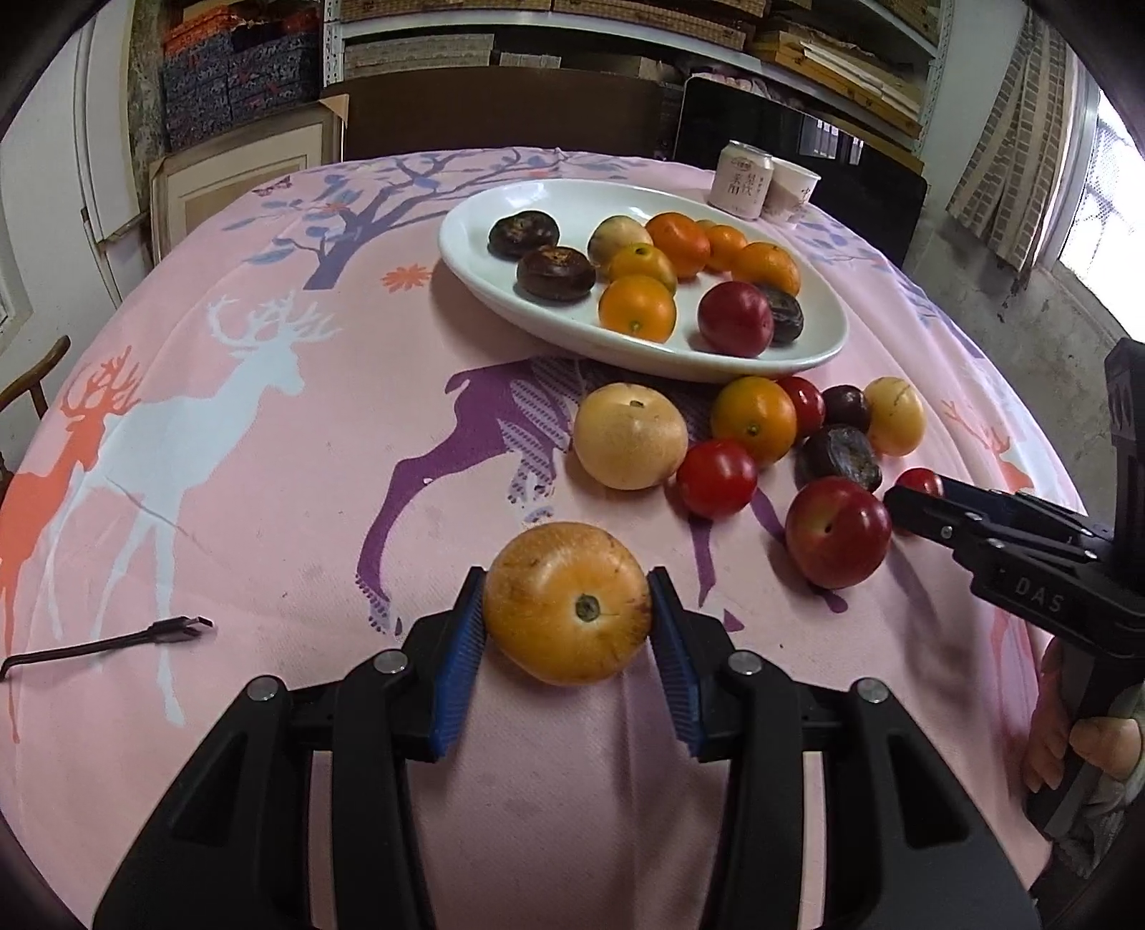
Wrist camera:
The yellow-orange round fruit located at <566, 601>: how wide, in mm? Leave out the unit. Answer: 42
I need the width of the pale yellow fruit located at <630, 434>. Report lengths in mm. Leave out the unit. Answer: 40
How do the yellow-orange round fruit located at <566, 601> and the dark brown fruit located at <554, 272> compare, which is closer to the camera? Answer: yellow-orange round fruit
